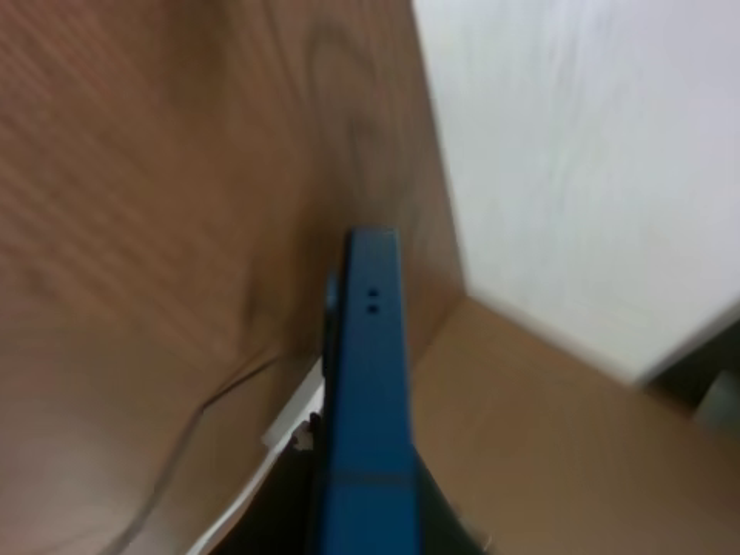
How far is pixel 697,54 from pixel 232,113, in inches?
roughly 11.7 in

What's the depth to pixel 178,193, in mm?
roughly 327 mm

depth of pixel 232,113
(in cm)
roughly 32.9 cm

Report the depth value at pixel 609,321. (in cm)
roughly 75.3 cm

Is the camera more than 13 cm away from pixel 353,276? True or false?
false

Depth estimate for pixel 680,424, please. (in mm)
roughly 878 mm

